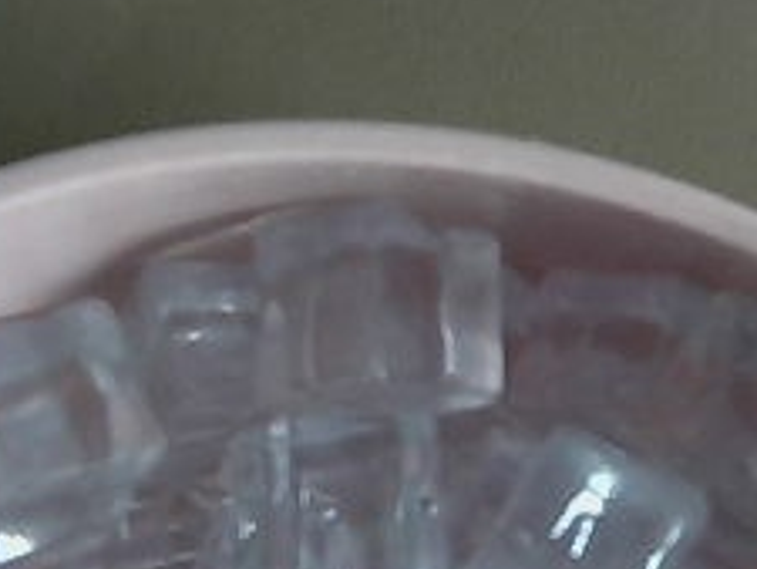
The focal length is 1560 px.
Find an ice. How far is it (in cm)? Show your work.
Location: (385, 304)
Opposite edges: (267, 308), (499, 308)
Apparent size = 499 - 267 = 232 px
Physical size ≈ 2.7 cm
Distance = focal length × physical size / apparent size = 1560 × 2.7 / 232 = 18.2 cm
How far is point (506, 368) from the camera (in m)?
0.187
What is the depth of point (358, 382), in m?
0.183
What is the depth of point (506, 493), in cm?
18.4
